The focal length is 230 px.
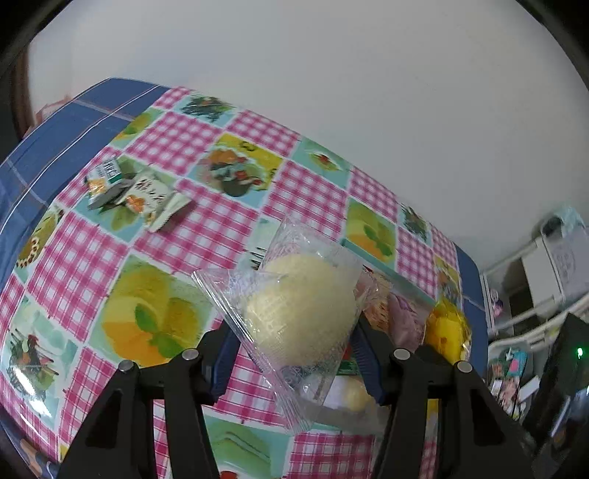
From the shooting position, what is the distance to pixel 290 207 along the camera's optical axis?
1.080ft

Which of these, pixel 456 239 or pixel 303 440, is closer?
pixel 303 440

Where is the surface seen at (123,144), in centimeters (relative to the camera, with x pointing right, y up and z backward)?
(-27.5, 17.6, -25.8)

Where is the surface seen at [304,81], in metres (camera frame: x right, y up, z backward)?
(0.021, 0.308, -0.322)

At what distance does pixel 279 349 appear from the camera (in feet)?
0.269

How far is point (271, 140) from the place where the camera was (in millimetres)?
368

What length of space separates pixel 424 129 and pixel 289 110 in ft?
0.866

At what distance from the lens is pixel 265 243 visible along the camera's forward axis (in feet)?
0.954

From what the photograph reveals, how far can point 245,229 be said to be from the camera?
0.287 meters

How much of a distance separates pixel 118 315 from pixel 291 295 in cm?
20.6

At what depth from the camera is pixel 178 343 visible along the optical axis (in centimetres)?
19.5

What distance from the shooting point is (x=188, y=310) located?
0.215 m

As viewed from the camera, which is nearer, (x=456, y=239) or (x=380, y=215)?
(x=380, y=215)

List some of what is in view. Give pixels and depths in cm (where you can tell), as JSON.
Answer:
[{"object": "blue plaid cloth", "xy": [70, 125]}, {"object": "clear wrapper", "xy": [300, 313]}, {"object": "pink checked tablecloth", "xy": [202, 239], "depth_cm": 25.7}]

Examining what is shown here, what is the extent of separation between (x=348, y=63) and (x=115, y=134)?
41.9 cm

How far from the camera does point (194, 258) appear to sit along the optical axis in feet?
0.797

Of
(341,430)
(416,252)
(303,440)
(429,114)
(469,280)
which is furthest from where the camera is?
(469,280)

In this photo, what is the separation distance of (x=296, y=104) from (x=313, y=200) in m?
0.200
